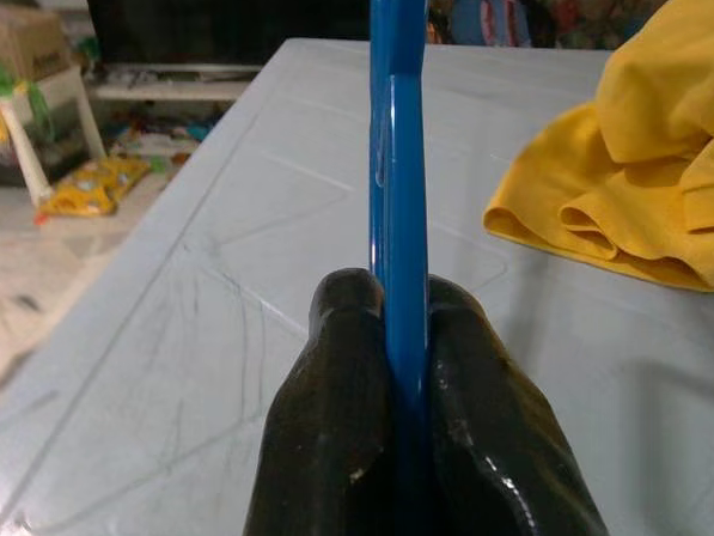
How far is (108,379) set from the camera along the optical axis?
0.183m

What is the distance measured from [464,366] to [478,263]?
0.617ft

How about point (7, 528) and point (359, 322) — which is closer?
point (359, 322)

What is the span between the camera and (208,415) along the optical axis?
6.70 inches

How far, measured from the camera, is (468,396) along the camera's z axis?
0.061 meters

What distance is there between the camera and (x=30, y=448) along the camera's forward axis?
0.161 metres

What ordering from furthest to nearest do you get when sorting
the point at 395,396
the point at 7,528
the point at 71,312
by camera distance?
the point at 71,312, the point at 7,528, the point at 395,396

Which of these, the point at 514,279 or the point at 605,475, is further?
the point at 514,279

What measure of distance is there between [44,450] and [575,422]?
177 mm

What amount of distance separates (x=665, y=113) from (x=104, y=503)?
279 mm

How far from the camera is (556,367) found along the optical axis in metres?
0.189

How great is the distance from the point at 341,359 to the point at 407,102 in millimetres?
50

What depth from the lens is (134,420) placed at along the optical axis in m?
0.169

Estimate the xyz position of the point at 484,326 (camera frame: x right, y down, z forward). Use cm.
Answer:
(1.9, 0.9, 7.3)

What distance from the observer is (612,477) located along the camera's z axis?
0.151 metres

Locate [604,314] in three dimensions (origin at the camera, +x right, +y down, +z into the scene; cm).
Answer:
(11.0, 2.0, 21.5)

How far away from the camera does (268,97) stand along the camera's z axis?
0.485 m

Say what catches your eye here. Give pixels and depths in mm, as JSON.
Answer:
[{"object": "blue bar", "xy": [400, 190], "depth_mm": 82}]
